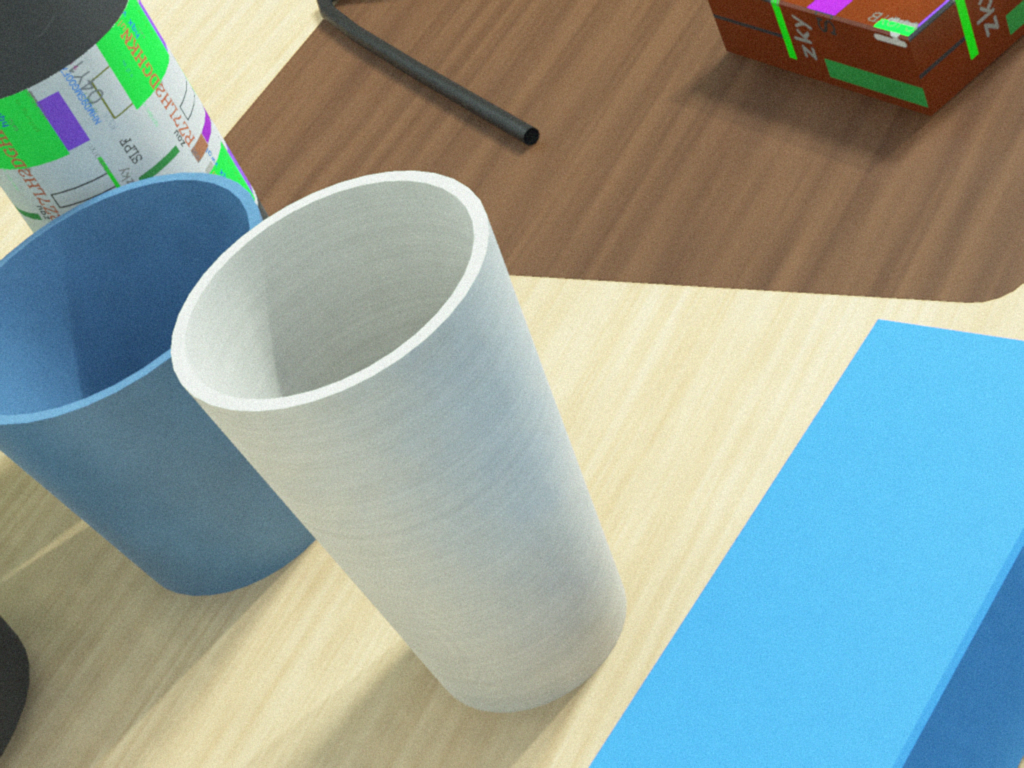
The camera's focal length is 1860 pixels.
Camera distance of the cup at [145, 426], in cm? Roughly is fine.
44 centimetres.
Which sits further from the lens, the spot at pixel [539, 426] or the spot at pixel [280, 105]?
The spot at pixel [280, 105].
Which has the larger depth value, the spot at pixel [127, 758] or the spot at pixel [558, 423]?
The spot at pixel [127, 758].
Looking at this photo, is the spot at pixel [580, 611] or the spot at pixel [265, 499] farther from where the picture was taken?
The spot at pixel [265, 499].
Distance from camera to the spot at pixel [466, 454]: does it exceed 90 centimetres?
No.
